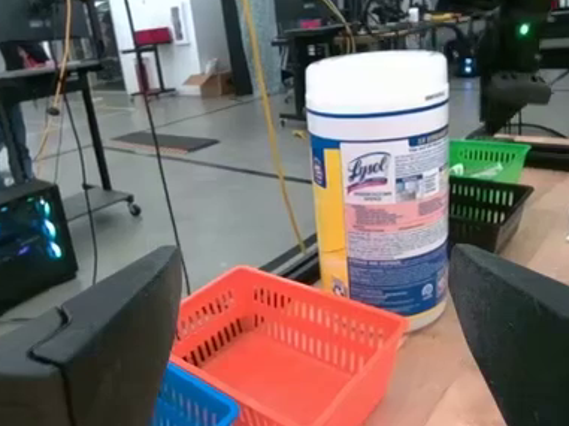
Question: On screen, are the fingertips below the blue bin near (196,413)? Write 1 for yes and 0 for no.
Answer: 0.

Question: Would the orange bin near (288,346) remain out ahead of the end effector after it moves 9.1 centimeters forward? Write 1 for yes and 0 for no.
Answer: 1

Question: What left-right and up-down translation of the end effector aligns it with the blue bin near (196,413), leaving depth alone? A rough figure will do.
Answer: The horizontal and vertical correction to target the blue bin near (196,413) is 5 centimeters to the left and 16 centimeters down.

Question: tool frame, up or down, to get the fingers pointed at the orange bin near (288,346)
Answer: In the gripper's own frame, pointing straight at the orange bin near (288,346) requires the gripper to move down.

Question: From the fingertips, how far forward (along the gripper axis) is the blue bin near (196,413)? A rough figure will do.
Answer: The approach depth from the fingertips to the blue bin near (196,413) is about 11 centimeters.

